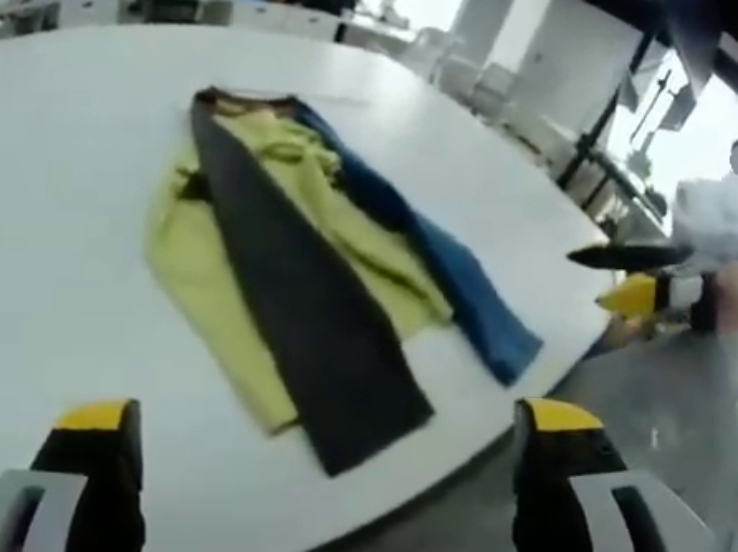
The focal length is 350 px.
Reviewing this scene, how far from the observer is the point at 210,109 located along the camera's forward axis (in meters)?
0.384

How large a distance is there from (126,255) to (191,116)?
0.832ft

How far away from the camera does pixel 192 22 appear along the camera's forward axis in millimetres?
2239

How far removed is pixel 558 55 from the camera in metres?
3.766

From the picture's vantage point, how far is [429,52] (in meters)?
2.186

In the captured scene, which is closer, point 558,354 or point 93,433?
point 93,433

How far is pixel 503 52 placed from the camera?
11.368ft

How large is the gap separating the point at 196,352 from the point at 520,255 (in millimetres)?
400

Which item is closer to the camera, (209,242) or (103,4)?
(209,242)

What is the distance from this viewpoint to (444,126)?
727 millimetres

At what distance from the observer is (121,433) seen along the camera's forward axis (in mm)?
68

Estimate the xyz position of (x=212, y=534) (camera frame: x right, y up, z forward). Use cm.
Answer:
(-7.2, -13.3, 12.8)

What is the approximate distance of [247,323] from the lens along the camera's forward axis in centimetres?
22.0

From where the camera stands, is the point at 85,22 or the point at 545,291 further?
the point at 85,22

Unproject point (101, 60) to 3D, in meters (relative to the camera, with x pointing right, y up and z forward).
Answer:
(-0.500, 0.413, 0.428)

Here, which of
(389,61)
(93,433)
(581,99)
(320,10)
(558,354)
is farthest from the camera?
(581,99)

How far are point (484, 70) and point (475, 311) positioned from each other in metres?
3.902

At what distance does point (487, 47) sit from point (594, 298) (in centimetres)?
420.0

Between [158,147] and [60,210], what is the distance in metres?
0.139

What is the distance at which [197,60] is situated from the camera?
538mm

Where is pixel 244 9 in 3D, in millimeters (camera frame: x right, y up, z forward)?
(-757, 1734, 1684)

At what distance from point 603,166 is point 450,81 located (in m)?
3.001

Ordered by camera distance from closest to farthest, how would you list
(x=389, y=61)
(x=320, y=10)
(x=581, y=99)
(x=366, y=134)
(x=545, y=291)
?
(x=545, y=291) → (x=366, y=134) → (x=389, y=61) → (x=320, y=10) → (x=581, y=99)
